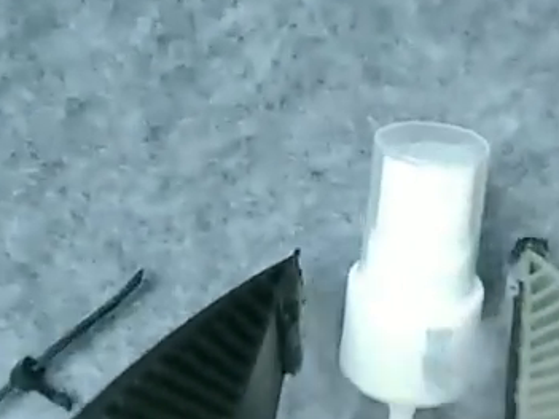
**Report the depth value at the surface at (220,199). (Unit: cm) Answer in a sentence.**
I'd say 12.5 cm.

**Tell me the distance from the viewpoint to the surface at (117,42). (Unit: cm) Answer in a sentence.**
It's 11.5 cm away.

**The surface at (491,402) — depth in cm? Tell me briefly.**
Close to 13.5 cm.

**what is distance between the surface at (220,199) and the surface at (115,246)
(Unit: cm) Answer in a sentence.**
I get 2.2 cm.

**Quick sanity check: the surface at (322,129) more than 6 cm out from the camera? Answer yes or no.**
yes

